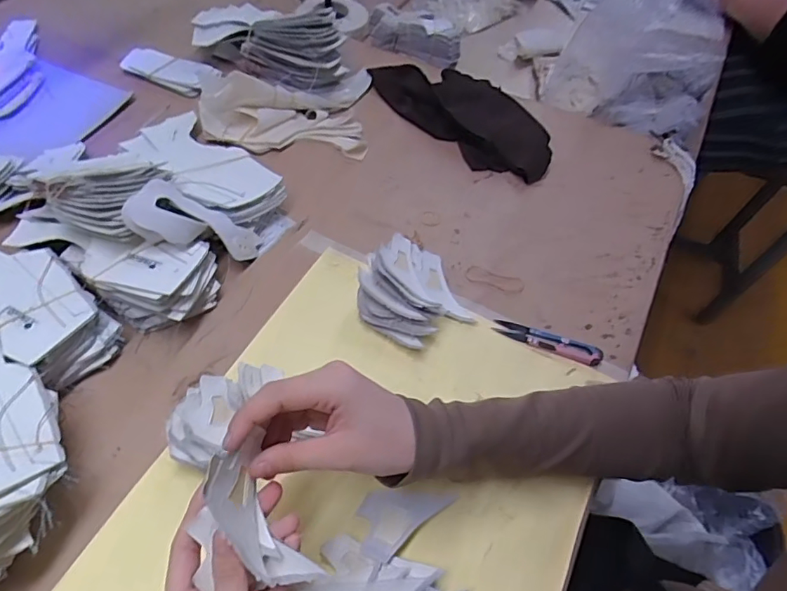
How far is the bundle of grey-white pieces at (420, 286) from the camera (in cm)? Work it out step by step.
Opposite edges: (371, 255), (423, 347)
Physical size ≈ 10.1 cm
Size in pixels = √((423 − 371)² + (347 − 255)²) = 106 px
Focal length ≈ 520 px
Distance = focal length × physical size / size in pixels = 520 × 10.1 / 106 = 49.5 cm
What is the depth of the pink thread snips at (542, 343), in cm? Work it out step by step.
Opposite edges: (494, 322), (602, 360)
Physical size ≈ 11.1 cm
Size in pixels = √((602 − 494)² + (360 − 322)²) = 114 px
Distance = focal length × physical size / size in pixels = 520 × 11.1 / 114 = 50.6 cm
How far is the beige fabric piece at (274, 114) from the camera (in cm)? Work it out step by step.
Opposite edges: (197, 117), (360, 124)
Physical size ≈ 19.5 cm
Size in pixels = √((360 − 197)² + (124 − 117)²) = 163 px
Distance = focal length × physical size / size in pixels = 520 × 19.5 / 163 = 62.2 cm
